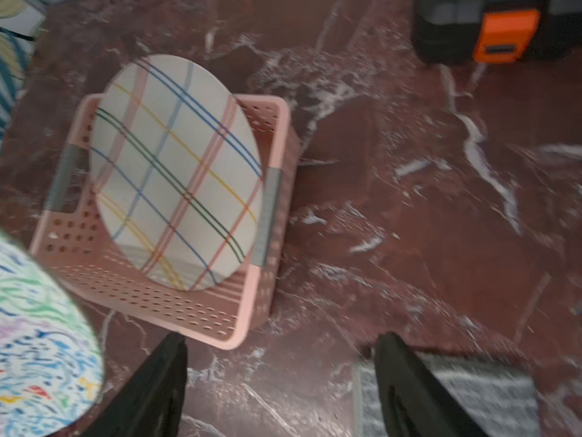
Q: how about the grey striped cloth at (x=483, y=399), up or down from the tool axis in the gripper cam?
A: down
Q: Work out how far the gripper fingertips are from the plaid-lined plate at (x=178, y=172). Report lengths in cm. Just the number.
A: 28.3
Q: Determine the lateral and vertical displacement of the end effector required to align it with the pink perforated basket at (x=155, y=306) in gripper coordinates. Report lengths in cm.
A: left by 12.6 / down by 15.5
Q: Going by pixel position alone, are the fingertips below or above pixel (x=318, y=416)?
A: Above.
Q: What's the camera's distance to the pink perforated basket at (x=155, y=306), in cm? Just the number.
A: 30.1
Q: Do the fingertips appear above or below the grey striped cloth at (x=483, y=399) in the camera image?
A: Above.
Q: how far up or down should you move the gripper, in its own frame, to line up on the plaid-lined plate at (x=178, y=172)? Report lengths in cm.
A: down by 6.4
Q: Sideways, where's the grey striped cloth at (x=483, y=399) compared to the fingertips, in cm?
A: right by 14.9
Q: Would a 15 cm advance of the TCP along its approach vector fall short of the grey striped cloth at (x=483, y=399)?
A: No.
